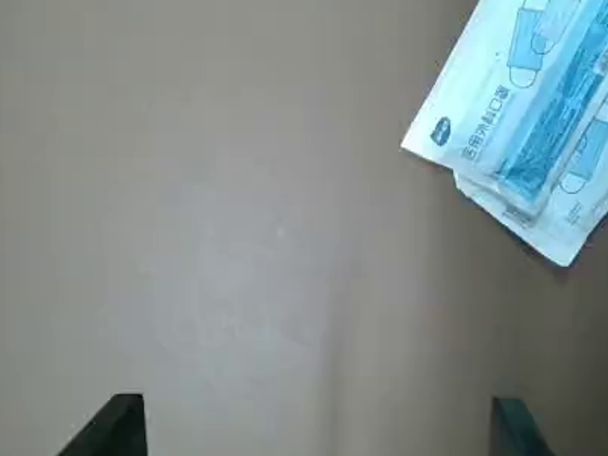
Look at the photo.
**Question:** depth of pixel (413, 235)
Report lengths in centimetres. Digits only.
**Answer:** 58.4

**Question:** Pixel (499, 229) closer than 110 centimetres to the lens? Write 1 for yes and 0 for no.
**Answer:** 1

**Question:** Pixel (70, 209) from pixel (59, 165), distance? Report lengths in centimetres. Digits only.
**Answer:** 4.5

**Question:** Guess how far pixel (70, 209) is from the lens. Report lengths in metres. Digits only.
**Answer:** 0.615

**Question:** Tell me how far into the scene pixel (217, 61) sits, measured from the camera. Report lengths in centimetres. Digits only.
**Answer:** 58.0

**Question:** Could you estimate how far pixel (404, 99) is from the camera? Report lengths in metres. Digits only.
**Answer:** 0.566

